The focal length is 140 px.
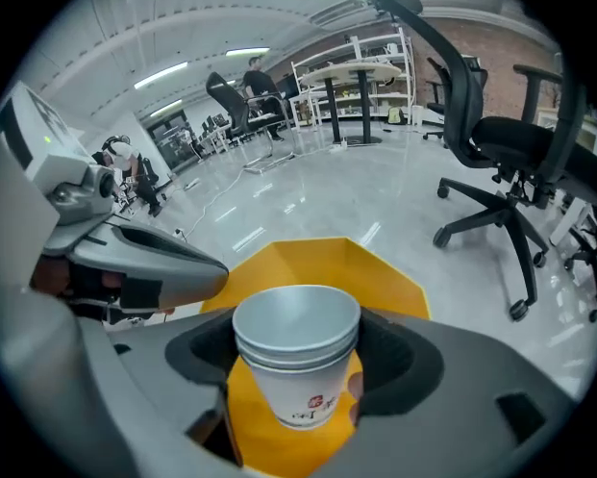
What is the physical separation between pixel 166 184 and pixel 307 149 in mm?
5026

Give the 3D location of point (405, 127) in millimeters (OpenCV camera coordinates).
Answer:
(1894, -1978, 1845)

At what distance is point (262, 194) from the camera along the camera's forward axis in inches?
37.10

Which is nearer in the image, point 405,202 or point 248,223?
point 405,202

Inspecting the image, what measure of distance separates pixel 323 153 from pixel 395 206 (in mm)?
1009

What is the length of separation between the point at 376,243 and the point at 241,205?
0.821 metres

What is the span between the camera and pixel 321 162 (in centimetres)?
112.8

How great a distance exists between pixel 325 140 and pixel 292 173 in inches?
42.21

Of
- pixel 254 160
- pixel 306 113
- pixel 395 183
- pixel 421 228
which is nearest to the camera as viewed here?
pixel 421 228

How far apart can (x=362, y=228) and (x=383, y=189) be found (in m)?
0.329

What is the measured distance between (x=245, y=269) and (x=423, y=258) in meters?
0.528

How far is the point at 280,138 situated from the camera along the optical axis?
2.501 m

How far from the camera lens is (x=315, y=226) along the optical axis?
60.9 centimetres

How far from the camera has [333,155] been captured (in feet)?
3.937

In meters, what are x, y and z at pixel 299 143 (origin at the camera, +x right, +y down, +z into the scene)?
(0.015, -1.358, 1.852)

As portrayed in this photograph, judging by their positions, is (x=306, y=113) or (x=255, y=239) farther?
(x=306, y=113)

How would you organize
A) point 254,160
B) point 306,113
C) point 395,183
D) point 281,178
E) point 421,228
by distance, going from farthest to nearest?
1. point 306,113
2. point 254,160
3. point 281,178
4. point 395,183
5. point 421,228

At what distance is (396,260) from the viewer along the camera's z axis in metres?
0.416

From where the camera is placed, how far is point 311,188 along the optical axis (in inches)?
33.34

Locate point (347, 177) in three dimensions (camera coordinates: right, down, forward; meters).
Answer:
(0.309, -0.389, 0.851)

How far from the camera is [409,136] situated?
1396 millimetres

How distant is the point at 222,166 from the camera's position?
7.091 feet

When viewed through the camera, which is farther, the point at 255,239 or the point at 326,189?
the point at 326,189
